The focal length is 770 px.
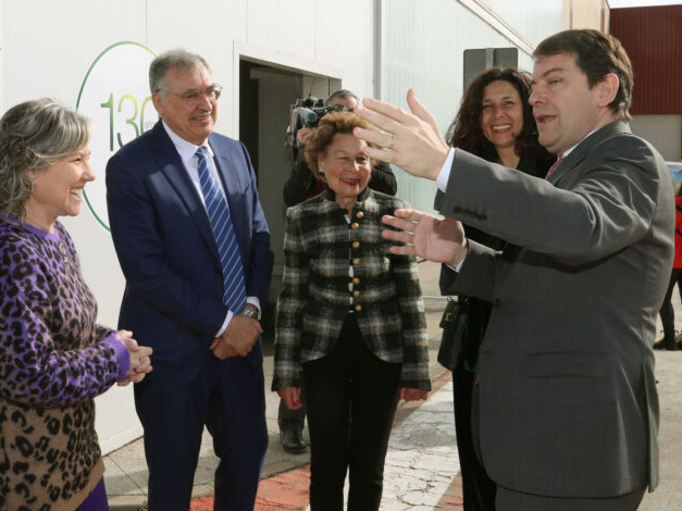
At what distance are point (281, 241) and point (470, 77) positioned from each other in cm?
338

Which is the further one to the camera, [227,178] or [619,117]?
[227,178]

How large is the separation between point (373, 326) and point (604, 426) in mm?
1421

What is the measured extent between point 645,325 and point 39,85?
3.49 m

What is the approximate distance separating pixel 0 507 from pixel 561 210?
1667mm

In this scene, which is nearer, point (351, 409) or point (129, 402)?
point (351, 409)

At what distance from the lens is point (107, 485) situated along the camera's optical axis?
4.30 m

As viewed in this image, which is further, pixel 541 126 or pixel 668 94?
pixel 668 94

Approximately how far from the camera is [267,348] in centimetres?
816

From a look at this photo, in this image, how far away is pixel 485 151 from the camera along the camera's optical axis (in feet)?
11.3

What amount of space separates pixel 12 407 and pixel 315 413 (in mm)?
1415

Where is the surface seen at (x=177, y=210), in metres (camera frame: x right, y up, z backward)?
(-0.64, 0.18, -3.00)

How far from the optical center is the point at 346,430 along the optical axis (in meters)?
3.30

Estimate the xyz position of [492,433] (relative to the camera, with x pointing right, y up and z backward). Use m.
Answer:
(0.41, -0.49, -2.11)

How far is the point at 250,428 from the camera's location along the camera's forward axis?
3.16 meters

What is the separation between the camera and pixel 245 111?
9.23 m

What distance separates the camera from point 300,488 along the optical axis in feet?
14.3

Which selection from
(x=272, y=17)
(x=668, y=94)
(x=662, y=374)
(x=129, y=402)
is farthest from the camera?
(x=668, y=94)

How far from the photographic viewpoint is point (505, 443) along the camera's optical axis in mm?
2066

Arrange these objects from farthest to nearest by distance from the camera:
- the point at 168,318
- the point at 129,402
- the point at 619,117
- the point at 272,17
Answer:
1. the point at 272,17
2. the point at 129,402
3. the point at 168,318
4. the point at 619,117

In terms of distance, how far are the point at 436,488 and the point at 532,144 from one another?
214 centimetres

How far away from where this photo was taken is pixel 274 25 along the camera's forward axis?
6.72 metres

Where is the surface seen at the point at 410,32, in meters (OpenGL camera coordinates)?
(1.06, 3.40, -11.72)
